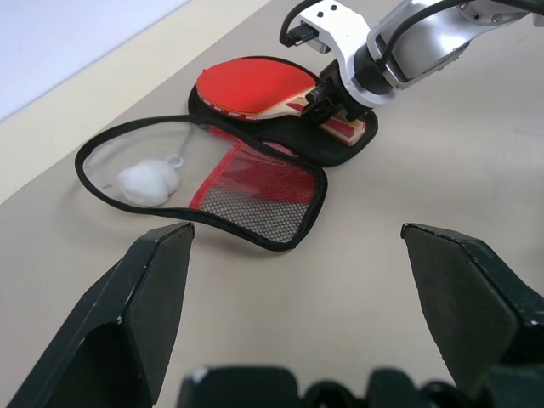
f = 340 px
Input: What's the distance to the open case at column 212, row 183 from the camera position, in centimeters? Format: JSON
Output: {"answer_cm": 36.0}
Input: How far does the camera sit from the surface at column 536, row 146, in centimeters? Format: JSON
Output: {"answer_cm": 34.0}
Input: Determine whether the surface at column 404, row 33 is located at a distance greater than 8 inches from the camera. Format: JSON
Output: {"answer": true}
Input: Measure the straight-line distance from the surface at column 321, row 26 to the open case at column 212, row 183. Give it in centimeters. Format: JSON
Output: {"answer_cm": 18.6}
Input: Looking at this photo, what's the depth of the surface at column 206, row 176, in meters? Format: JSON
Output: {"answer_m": 0.377}
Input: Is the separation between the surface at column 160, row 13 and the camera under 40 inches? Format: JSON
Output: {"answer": true}
